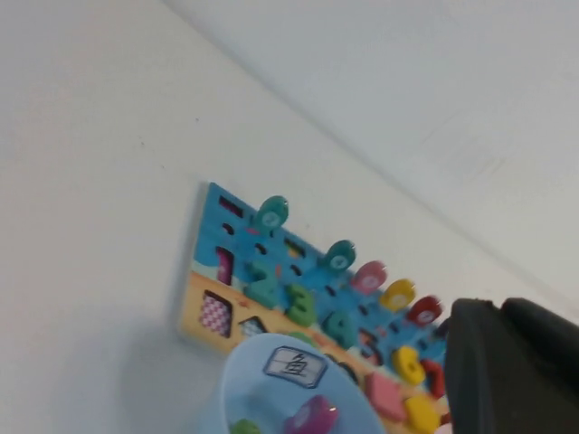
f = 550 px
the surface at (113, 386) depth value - 28 cm
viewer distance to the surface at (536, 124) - 68 cm
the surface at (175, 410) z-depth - 29 cm
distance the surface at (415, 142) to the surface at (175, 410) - 51 cm
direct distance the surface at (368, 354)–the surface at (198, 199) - 18 cm
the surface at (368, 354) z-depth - 41 cm
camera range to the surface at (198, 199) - 43 cm
